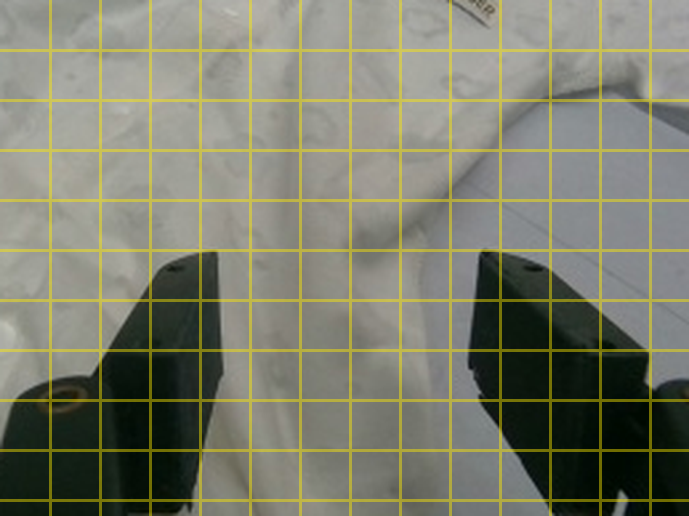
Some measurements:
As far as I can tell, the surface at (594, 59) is 0.212 meters from the camera.
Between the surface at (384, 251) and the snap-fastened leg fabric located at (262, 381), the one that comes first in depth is the snap-fastened leg fabric located at (262, 381).
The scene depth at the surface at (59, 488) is 0.051 meters.
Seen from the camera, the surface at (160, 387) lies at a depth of 0.068 meters.
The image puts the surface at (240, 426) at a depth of 0.135 meters.
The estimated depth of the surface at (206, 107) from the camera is 0.187 meters.
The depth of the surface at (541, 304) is 0.082 meters.
